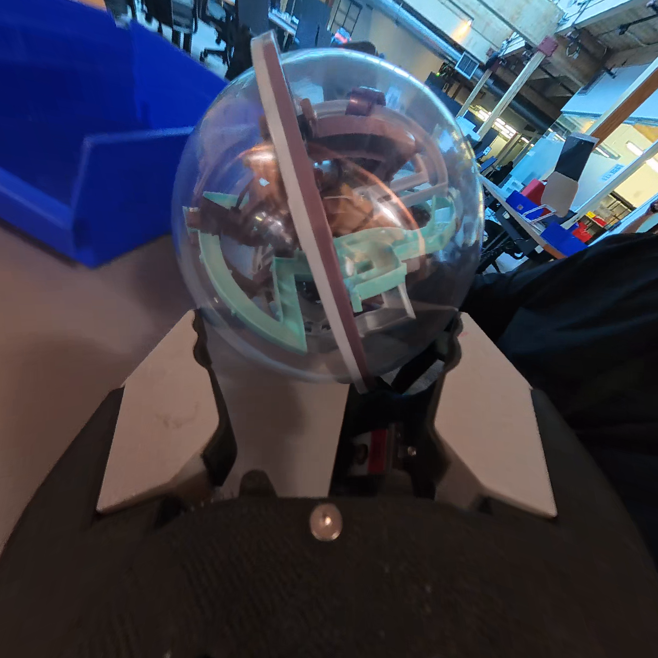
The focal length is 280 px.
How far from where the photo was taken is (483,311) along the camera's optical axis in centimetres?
40.6

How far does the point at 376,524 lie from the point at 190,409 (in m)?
0.055

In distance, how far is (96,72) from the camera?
316 mm

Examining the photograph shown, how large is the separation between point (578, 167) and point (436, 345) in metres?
2.310

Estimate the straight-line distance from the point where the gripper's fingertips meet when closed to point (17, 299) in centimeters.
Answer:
19.8

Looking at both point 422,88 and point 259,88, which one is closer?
point 259,88

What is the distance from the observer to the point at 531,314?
1.118 ft

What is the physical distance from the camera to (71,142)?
292mm

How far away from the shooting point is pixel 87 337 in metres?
0.179

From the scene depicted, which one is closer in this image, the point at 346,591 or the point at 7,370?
the point at 346,591

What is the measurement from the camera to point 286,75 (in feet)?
0.302

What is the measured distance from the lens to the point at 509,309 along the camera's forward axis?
1.242 ft

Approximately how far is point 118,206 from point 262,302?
16.9 cm

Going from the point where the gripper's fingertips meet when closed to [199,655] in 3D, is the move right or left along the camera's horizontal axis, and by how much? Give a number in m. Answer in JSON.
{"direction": "left", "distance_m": 0.017}

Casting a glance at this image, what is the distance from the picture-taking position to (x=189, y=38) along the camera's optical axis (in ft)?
10.478

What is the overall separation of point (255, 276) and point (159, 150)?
164 millimetres

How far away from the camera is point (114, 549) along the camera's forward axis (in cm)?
4.9

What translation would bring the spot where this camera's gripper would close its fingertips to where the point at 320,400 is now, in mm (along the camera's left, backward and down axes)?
(7, -81, 75)

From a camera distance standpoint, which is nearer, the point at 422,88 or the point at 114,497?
the point at 114,497

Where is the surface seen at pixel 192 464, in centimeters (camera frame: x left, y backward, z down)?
(3.1, -6.3, 3.1)

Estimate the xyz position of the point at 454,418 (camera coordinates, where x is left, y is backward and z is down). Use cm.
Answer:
(-3.4, -7.4, 2.4)

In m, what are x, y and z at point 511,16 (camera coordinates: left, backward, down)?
(-3.182, -4.804, -5.436)

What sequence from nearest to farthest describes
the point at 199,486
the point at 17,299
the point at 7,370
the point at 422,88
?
the point at 199,486
the point at 422,88
the point at 7,370
the point at 17,299

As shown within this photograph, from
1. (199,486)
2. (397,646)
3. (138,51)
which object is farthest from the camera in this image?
(138,51)

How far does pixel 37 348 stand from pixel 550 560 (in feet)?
0.793

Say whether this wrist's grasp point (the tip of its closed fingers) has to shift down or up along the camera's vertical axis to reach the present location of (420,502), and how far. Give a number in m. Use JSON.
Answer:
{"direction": "down", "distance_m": 0.048}

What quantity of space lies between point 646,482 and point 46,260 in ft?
1.488
